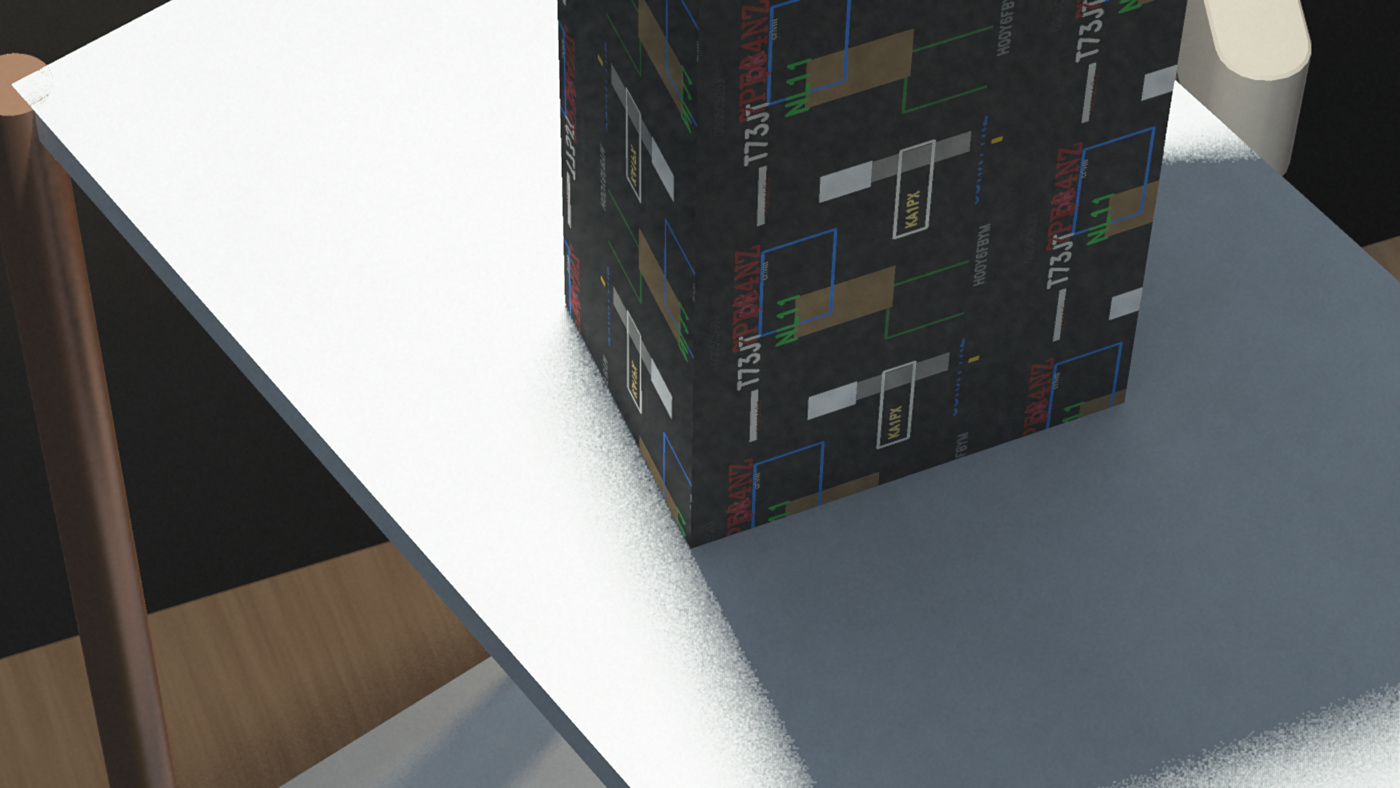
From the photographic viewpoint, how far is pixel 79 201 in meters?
1.38

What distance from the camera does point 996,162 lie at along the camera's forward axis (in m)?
0.66

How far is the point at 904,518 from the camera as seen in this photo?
722mm

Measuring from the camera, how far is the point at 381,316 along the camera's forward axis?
74.9 cm

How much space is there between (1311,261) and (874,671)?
0.13 meters

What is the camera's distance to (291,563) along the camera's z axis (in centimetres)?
158.7

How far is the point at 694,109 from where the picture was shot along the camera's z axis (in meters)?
0.62

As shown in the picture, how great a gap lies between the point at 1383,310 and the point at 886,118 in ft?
0.49

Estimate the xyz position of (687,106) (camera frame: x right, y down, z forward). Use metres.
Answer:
(-0.002, -0.045, 0.627)

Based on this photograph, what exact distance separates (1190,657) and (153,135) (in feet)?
0.74

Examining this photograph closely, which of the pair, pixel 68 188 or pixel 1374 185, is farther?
pixel 1374 185

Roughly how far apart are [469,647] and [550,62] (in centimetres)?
65.7

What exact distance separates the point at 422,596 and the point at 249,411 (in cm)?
11.6

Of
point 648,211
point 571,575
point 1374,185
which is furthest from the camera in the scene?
point 1374,185

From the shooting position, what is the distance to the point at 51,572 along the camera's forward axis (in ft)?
5.03

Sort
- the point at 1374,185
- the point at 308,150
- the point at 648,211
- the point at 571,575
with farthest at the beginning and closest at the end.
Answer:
the point at 1374,185
the point at 308,150
the point at 571,575
the point at 648,211

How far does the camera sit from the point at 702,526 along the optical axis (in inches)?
28.04

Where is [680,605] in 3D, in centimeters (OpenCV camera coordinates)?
(-0.3, 3.8, 71.0)

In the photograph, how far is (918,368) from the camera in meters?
0.70

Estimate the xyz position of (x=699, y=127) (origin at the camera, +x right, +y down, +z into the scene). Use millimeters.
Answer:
(0, -42, 626)

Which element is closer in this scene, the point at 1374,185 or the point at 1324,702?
the point at 1324,702

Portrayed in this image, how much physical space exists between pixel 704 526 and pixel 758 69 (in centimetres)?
11.8
